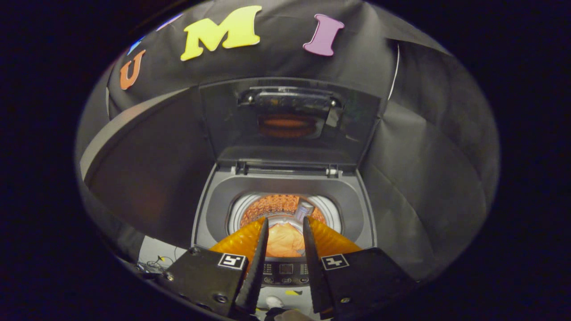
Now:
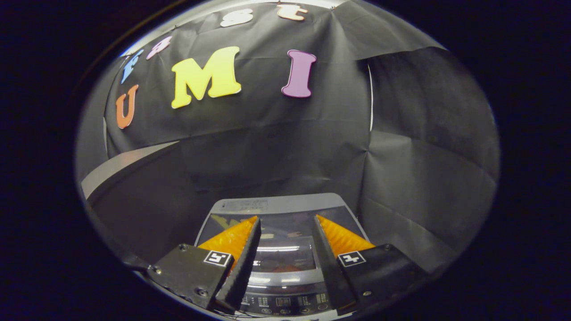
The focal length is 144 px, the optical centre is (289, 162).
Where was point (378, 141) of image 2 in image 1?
[394, 113]
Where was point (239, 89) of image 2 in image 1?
[257, 41]
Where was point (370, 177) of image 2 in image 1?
[377, 144]
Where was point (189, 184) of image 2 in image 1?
[199, 134]
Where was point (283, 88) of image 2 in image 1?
[305, 44]
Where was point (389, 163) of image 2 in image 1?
[399, 136]
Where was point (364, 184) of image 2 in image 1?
[370, 150]
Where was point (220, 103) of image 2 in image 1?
[235, 54]
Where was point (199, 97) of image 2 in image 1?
[212, 48]
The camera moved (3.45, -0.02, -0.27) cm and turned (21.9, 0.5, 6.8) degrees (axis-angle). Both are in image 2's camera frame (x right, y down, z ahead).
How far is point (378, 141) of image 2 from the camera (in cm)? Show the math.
Same point in image 1: (394, 113)
Lens distortion: too large to triangulate
Estimated depth ≈ 55.1 cm
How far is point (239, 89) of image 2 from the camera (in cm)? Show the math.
Same point in image 1: (257, 41)
Lens distortion: too large to triangulate
Estimated depth ≈ 52.5 cm
